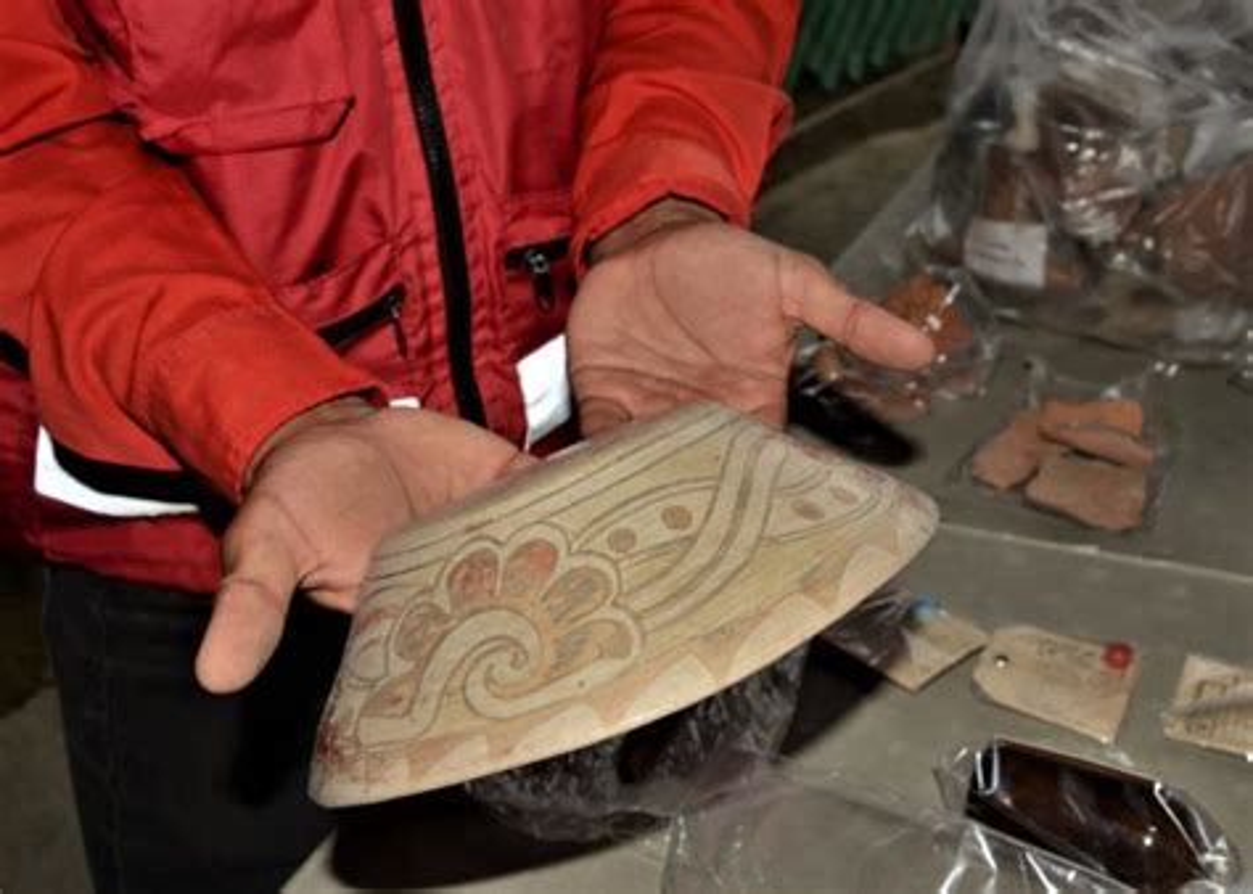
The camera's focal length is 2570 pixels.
The reddish clay fragment seen at (1093, 493) sits 5.0ft from the camera.
In real life, the terracotta shard seen at (601, 596) is about 0.8ft long.
The paper tag seen at (1058, 678) appears at a camera distance of 4.5ft.
The camera's distance to the terracotta shard seen at (601, 596) comes out to 3.3ft.
